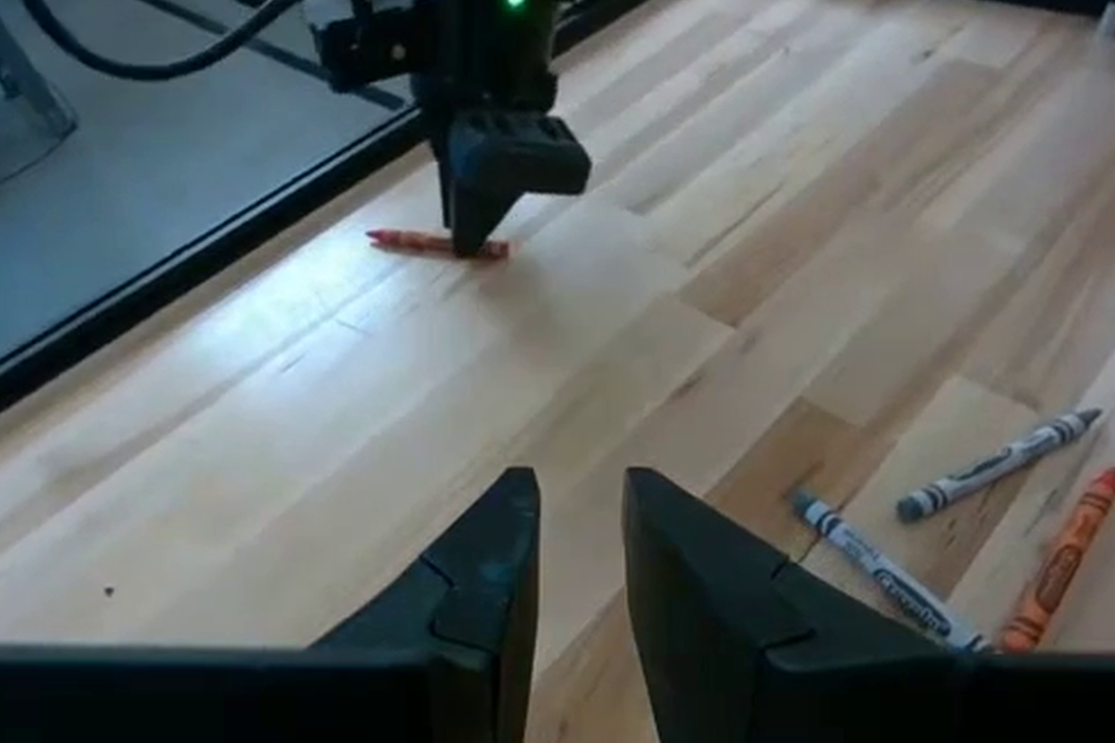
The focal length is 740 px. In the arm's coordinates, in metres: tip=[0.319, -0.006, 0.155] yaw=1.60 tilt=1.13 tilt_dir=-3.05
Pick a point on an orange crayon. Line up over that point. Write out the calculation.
Orange crayon: pixel (1040, 602)
Going straight down, the gripper lands: below the image
Error right in the image: about 0.141 m
Error up in the image: about 0.054 m
Image right, in the arm's axes = (cos(yaw), sin(yaw)) = (cos(1.60), sin(1.60)) = (-0.029, 1.000)
Image up, in the arm's axes = (-sin(yaw), cos(yaw)) = (-1.000, -0.029)
Move = error right * image right + error up * image up = 0.141 * (-0.029, 1.000) + 0.054 * (-1.000, -0.029) = (-0.058, 0.139) m
Target = tip + move = (0.319, -0.006) + (-0.058, 0.139) = (0.261, 0.133) m
Length of the move = sqrt((-0.058)^2 + 0.139^2) = 0.151 m
Lined up already (within 0.02 m)? 0.151 >= 0.02, so no
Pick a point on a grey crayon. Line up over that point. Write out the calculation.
Grey crayon: pixel (1070, 425)
Going straight down, the gripper lands: below the image
Error right in the image: about 0.184 m
Error up in the image: about 0.123 m
Image right, in the arm's axes = (cos(yaw), sin(yaw)) = (cos(1.60), sin(1.60)) = (-0.029, 1.000)
Image up, in the arm's axes = (-sin(yaw), cos(yaw)) = (-1.000, -0.029)
Move = error right * image right + error up * image up = 0.184 * (-0.029, 1.000) + 0.123 * (-1.000, -0.029) = (-0.128, 0.180) m
Target = tip + move = (0.319, -0.006) + (-0.128, 0.180) = (0.191, 0.174) m
Length of the move = sqrt((-0.128)^2 + 0.180^2) = 0.221 m
Lined up already (within 0.02 m)? 0.221 >= 0.02, so no
